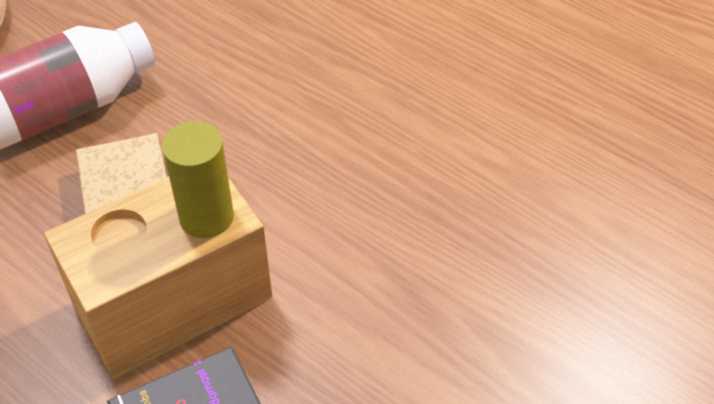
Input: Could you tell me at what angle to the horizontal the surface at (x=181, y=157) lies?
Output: 0 deg
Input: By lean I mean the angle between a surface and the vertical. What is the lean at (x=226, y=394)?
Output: 90 deg
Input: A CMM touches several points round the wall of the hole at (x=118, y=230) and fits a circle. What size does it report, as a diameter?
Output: 2.8 centimeters
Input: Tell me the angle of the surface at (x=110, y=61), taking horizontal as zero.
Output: 59 deg
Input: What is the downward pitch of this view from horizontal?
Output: 51 deg
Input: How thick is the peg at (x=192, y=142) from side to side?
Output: 2.8 centimeters
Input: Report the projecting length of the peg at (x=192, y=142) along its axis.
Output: 5.5 centimeters
